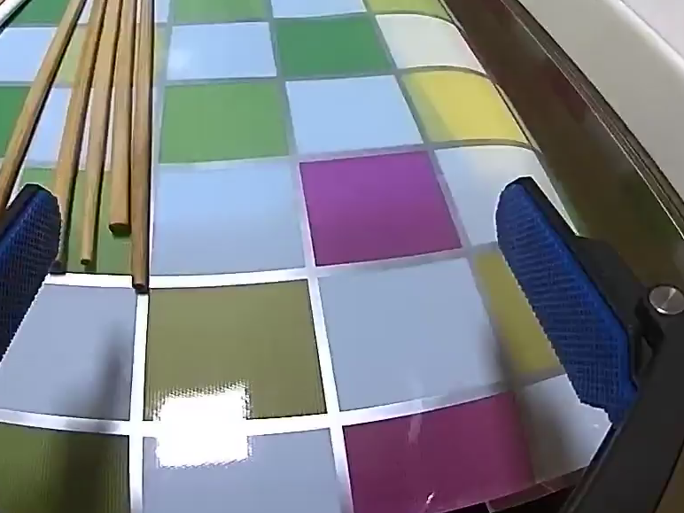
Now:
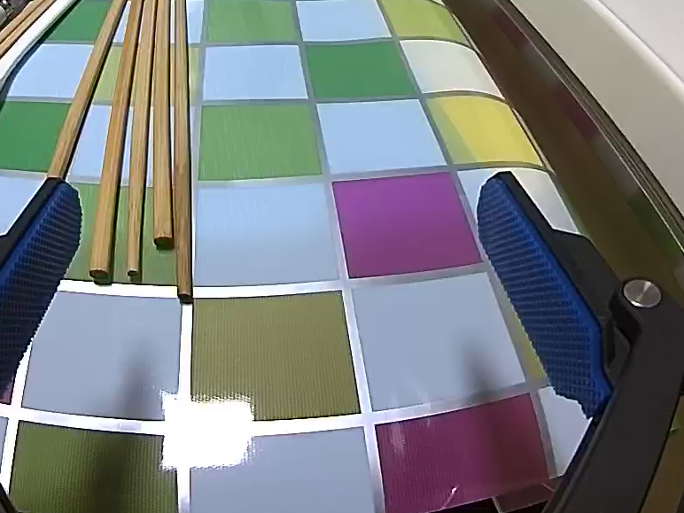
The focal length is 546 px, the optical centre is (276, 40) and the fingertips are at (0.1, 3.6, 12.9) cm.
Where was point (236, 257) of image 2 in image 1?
[197, 244]
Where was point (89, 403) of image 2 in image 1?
[46, 401]
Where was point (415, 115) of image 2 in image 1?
[391, 92]
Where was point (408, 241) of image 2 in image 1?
[381, 225]
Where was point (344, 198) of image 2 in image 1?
[312, 179]
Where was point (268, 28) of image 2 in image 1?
[238, 6]
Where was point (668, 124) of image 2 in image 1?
[665, 101]
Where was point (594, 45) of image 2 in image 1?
[585, 20]
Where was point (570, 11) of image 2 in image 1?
out of view
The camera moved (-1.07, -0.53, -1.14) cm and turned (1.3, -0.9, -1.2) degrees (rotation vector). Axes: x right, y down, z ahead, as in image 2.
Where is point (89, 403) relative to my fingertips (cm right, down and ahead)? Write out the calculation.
Match in image 1: (46, 401)
Lens distortion: too large to triangulate
Depth ≈ 12.3 cm
Right of the camera ≈ -5.3 cm
Down from the camera ≈ 10.3 cm
From the fingertips = (right, down, depth) − fingertips = (-5.3, 10.3, 12.3) − (0.1, 3.6, 12.9) = (-5.4, 6.7, -0.6) cm
Between the fingers? no
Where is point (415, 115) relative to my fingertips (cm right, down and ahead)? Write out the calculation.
Match in image 1: (391, 92)
Lens distortion: too large to triangulate
Depth ≈ 23.6 cm
Right of the camera ≈ 6.2 cm
Down from the camera ≈ 3.4 cm
From the fingertips = (right, down, depth) − fingertips = (6.2, 3.4, 23.6) − (0.1, 3.6, 12.9) = (6.1, -0.2, 10.7) cm
Between the fingers? no
